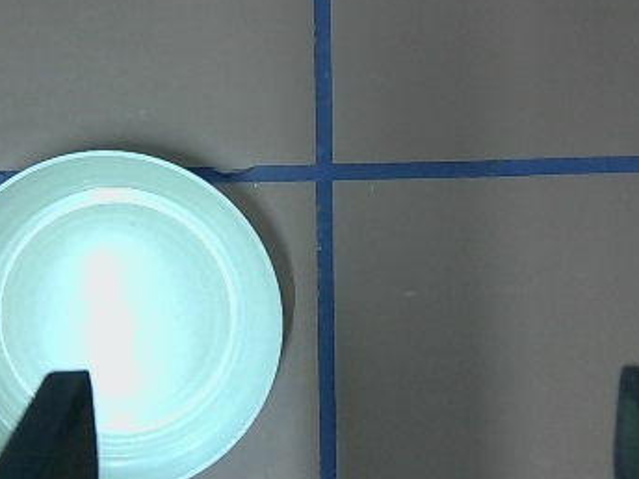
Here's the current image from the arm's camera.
the plate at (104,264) forward offset from the fingertips along the gripper's axis (cm) ... 33.6
side offset from the gripper to the plate (cm) ... left by 12.9
